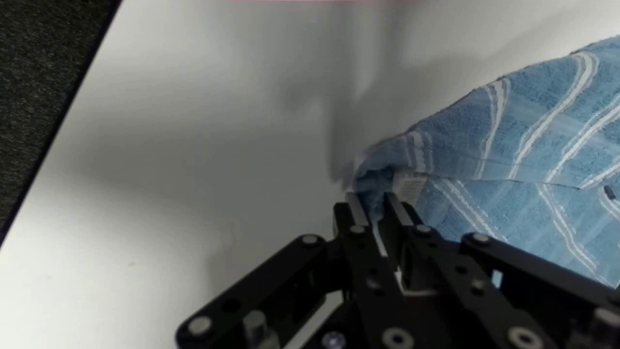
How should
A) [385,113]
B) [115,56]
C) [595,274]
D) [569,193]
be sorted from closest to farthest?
[115,56], [385,113], [569,193], [595,274]

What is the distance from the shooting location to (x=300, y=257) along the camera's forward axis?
109 millimetres

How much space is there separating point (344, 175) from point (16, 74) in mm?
822

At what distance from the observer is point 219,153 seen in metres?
0.139

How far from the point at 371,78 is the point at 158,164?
0.103 meters

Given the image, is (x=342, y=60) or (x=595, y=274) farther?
(x=595, y=274)

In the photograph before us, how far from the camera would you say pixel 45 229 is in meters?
0.119

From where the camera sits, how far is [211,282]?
16.0 centimetres

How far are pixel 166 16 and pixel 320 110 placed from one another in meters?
0.071

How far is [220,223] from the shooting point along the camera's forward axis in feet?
0.494

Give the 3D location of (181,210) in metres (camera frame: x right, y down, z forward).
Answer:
(-0.052, 0.015, 0.140)

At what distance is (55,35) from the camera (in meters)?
0.683

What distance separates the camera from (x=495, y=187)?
9.44 inches

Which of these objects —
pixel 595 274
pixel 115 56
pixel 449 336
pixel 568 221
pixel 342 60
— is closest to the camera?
pixel 449 336

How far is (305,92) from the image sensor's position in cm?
14.6

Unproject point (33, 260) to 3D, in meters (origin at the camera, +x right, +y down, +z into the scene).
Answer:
(-0.099, 0.032, 0.121)

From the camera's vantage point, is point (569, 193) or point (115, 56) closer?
point (115, 56)

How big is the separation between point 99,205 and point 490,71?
0.211 metres

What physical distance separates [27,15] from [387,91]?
81.0cm

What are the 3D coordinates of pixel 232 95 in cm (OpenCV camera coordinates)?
(-2.9, -3.1, 13.2)

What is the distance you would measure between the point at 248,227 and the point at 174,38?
0.283 ft

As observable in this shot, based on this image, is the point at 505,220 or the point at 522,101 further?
the point at 505,220

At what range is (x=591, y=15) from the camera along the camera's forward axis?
0.217m
